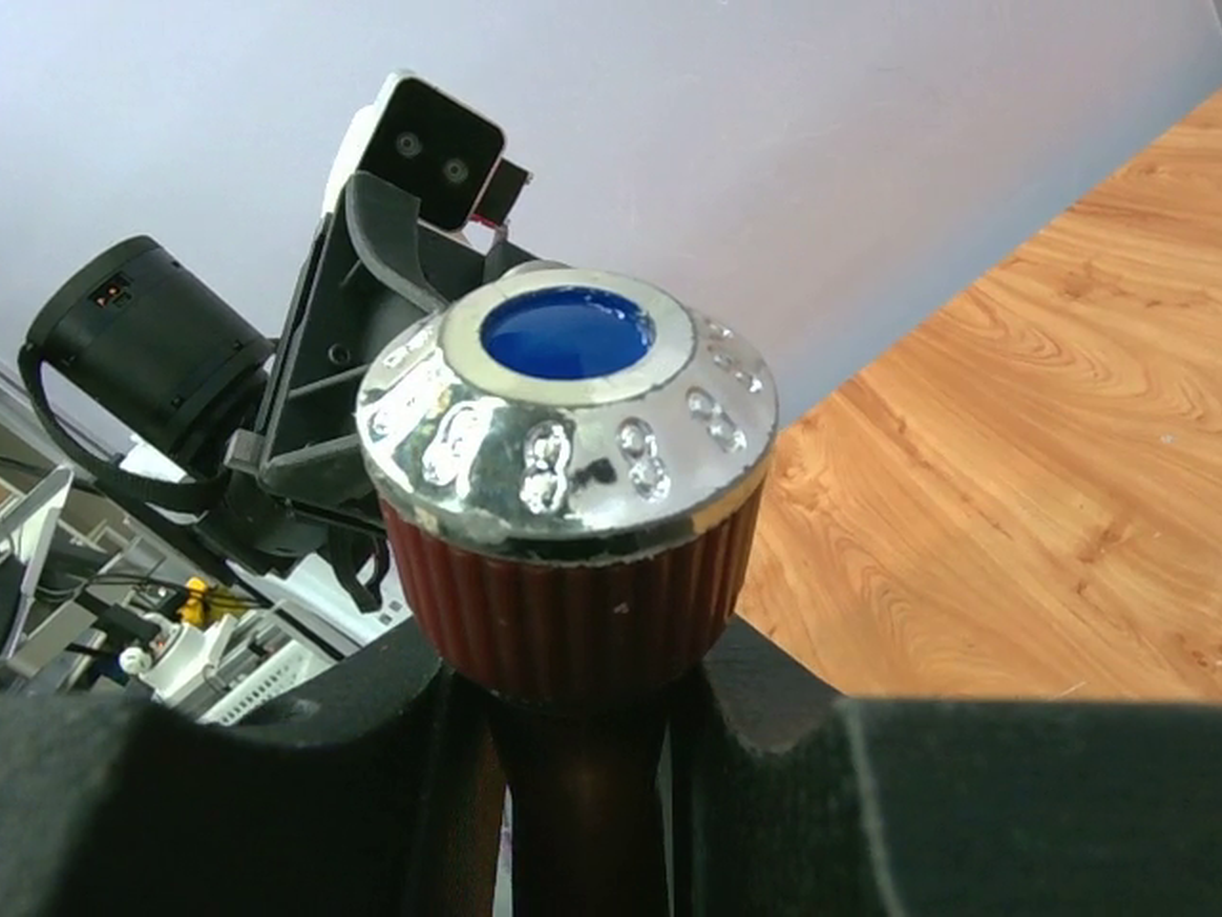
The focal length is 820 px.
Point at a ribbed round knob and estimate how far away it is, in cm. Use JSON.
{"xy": [568, 405], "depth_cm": 7.3}
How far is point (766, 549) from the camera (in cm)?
65.9
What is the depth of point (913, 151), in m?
0.71
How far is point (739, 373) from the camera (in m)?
0.08
